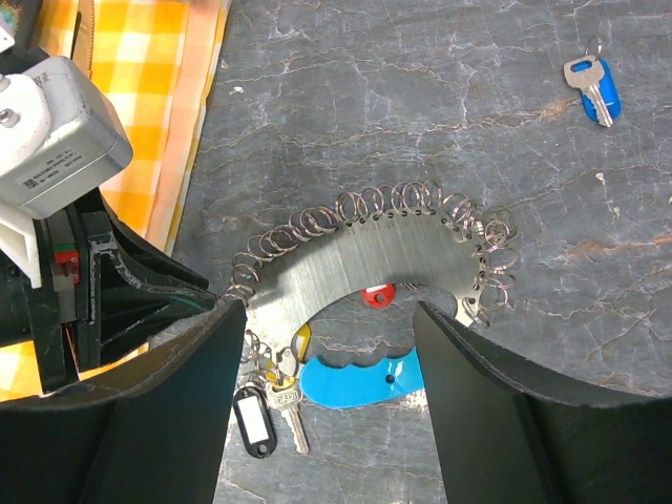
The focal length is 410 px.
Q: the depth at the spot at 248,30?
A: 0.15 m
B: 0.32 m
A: B
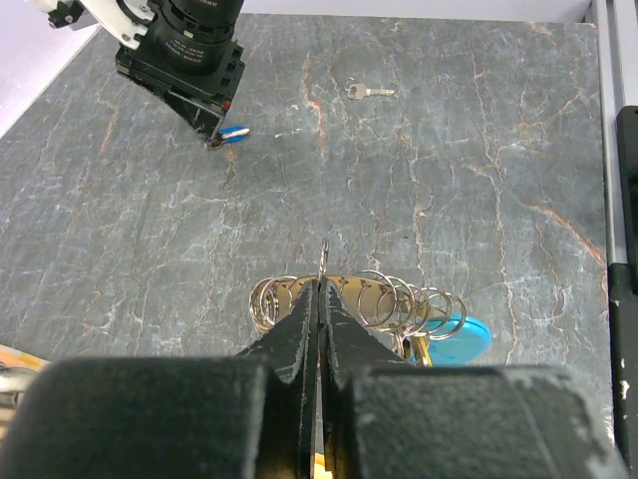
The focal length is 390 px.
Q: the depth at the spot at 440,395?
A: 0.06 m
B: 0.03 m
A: B
